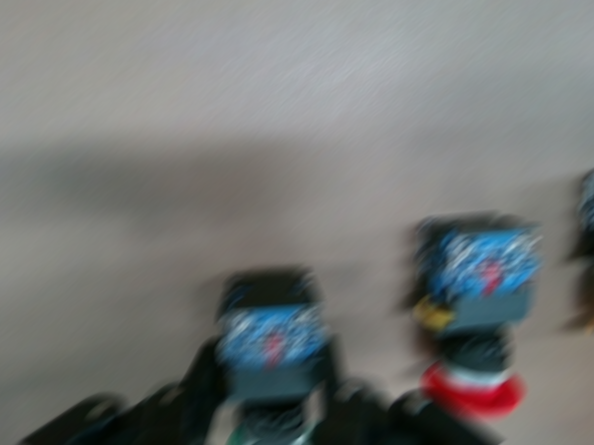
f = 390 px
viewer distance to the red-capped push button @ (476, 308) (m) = 0.147
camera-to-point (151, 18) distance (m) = 0.135
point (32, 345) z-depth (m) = 0.159
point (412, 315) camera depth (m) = 0.177
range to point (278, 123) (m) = 0.149
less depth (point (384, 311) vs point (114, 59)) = point (114, 59)
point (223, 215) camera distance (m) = 0.156
